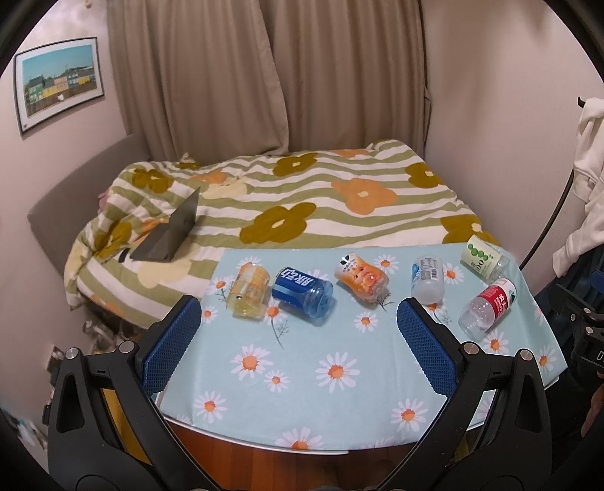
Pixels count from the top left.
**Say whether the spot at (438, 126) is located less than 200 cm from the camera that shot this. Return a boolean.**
true

